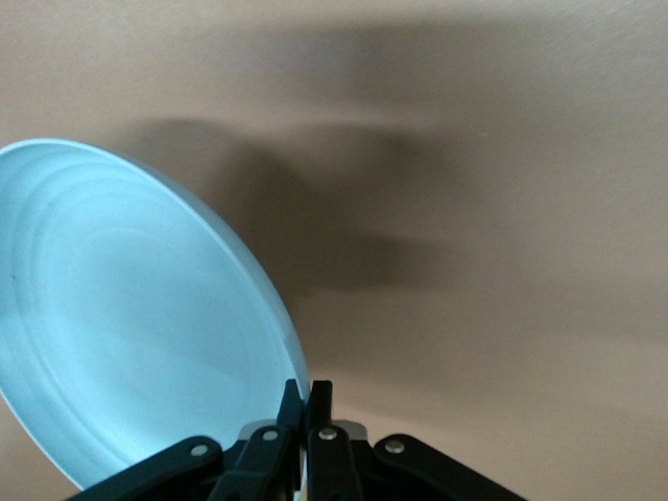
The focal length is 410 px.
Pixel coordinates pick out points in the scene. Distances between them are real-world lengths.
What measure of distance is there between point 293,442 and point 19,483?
0.627 metres

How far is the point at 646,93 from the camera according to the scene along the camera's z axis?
0.164 meters

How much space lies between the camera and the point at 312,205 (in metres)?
0.236

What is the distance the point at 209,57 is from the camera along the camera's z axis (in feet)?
0.700

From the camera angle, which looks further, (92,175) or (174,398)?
(174,398)

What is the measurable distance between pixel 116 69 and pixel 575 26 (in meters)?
0.237

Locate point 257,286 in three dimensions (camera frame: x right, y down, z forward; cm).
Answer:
(-2.8, 1.2, 14.1)

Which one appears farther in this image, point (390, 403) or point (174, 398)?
point (390, 403)

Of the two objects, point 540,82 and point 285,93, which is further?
point 285,93

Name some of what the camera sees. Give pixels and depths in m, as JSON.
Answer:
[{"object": "light blue plate", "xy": [125, 313], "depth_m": 0.199}]

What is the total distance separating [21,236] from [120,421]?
11.0 cm

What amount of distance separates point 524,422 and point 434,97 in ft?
0.694

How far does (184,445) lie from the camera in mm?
109

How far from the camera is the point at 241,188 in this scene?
245 mm

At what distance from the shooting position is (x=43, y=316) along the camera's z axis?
20.8 cm

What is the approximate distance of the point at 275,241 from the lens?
10.05 inches

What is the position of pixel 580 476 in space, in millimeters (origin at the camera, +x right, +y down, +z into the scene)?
(164, 150, 268)

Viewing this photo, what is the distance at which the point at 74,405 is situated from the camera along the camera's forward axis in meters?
0.221
